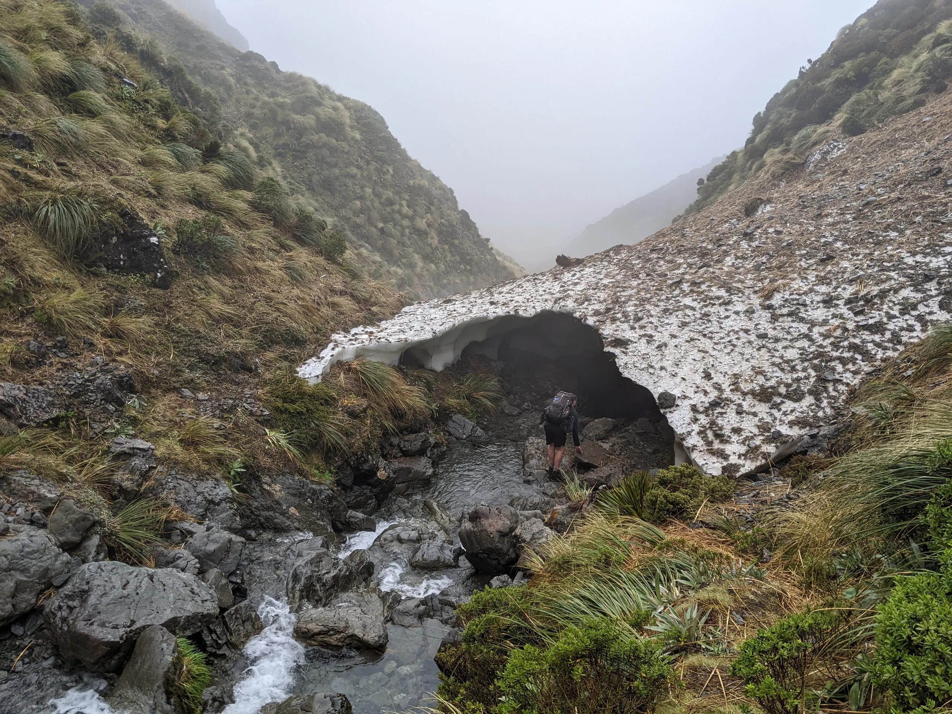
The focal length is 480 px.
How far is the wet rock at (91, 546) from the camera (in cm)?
426.2
